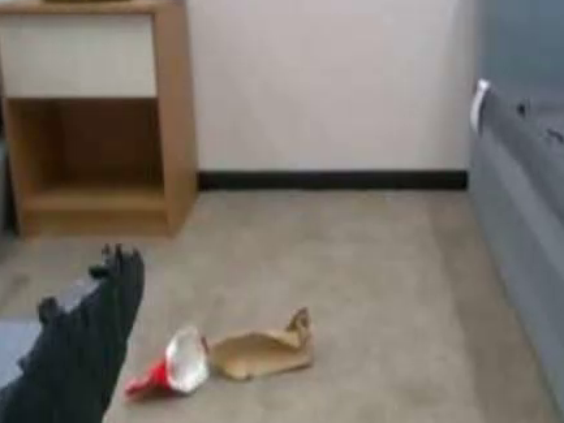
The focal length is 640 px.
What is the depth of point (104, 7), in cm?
146.6
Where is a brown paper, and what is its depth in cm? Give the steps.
Location: (254, 354)
Edges: (217, 371), (311, 335)
Apparent span = √((311 − 217)² + (371 − 335)²) = 101 px
Physical span ≈ 17.3 cm
Distance from the camera = focal length × physical span ÷ apparent span = 640 × 17.3 ÷ 101 = 109.6 cm
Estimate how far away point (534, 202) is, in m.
1.068
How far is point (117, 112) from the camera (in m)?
1.796
